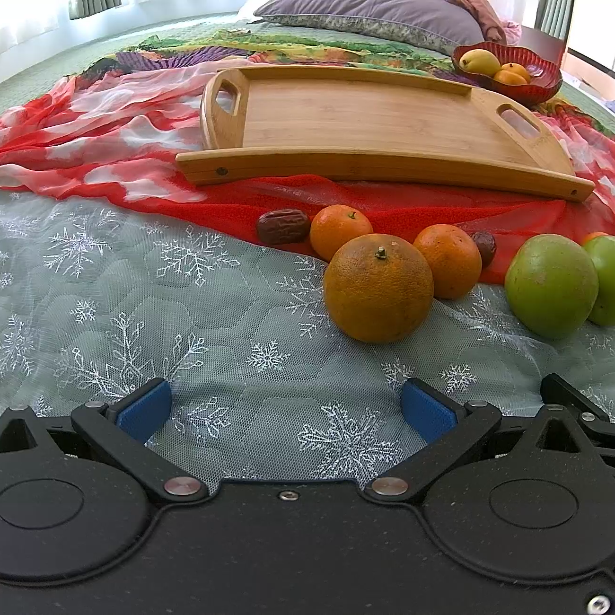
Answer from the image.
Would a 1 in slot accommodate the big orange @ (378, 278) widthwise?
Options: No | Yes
No
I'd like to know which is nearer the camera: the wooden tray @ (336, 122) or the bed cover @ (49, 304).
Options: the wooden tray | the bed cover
the bed cover
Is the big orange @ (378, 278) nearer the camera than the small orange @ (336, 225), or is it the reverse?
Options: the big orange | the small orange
the big orange
